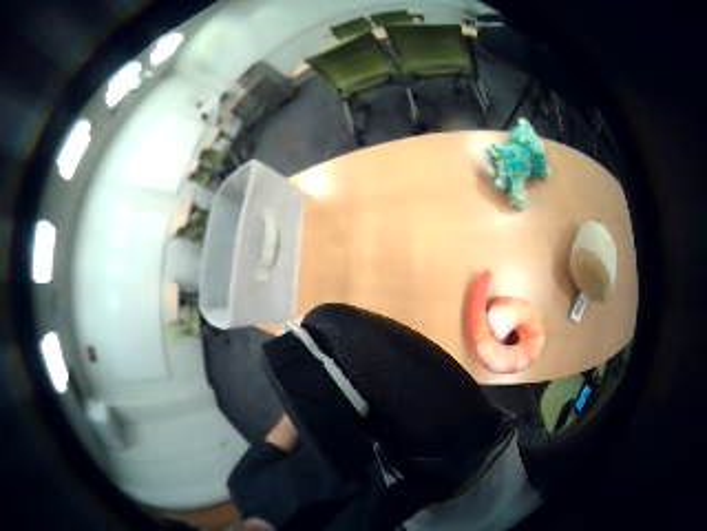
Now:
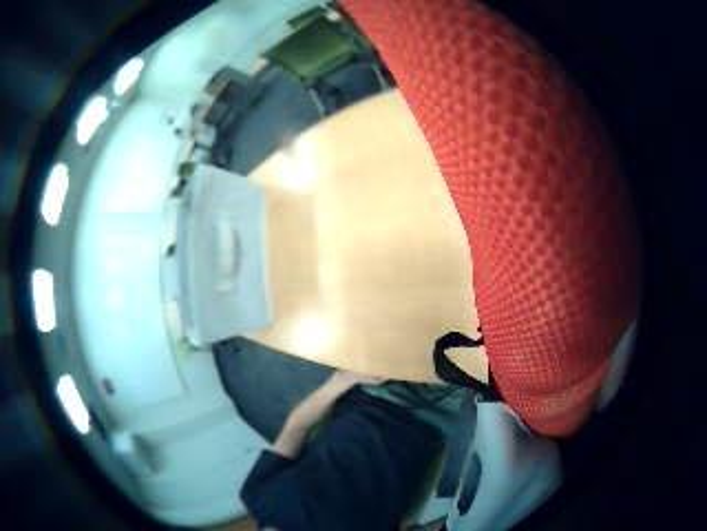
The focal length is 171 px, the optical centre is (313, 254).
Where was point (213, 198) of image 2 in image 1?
[263, 193]
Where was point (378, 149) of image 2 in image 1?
[417, 181]
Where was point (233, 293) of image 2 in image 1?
[267, 284]
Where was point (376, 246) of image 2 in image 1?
[405, 262]
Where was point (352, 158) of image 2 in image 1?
[393, 184]
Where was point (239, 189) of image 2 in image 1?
[285, 189]
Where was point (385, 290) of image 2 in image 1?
[407, 299]
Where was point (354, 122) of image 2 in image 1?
[399, 153]
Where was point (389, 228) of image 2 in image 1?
[418, 249]
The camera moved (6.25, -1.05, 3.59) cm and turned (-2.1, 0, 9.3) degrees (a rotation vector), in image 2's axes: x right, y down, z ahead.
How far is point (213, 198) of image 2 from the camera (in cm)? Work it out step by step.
In image 1: (263, 193)
Lens distortion: too large to triangulate
Estimated depth ~ 26.2 cm
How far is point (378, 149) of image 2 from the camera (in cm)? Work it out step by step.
In image 1: (417, 181)
Lens distortion: too large to triangulate
Estimated depth ~ 21.6 cm
